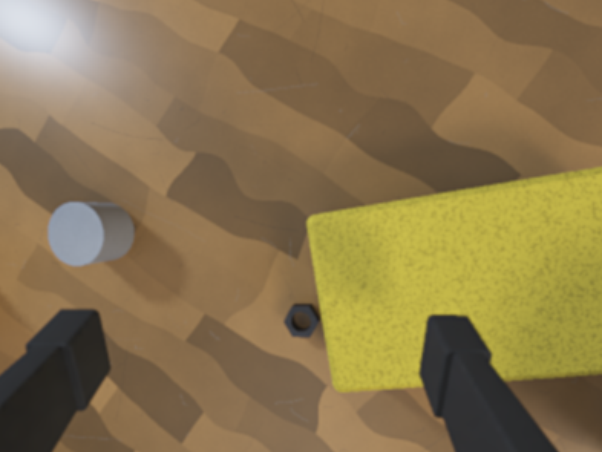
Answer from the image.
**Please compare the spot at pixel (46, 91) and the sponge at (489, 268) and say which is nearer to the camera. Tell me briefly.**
Looks like the sponge at (489, 268).

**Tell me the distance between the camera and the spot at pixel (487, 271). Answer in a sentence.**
I'd estimate 13.1cm.

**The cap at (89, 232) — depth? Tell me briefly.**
Maybe 17.0cm.

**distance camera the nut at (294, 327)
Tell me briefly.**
Roughly 17.2cm.

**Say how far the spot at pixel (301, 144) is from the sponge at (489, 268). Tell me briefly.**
About 8.7cm, straight-line.

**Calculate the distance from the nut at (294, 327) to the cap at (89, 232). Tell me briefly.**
Somewhere around 9.3cm.

